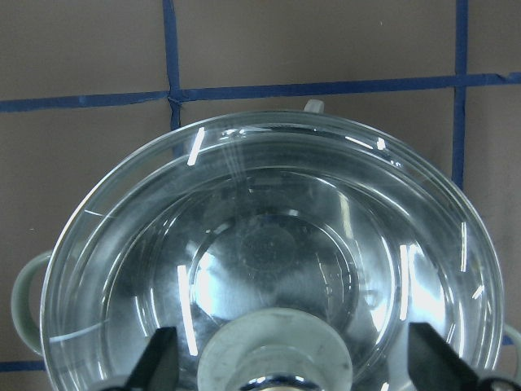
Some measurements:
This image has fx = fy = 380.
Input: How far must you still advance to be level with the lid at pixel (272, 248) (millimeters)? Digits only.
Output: 127
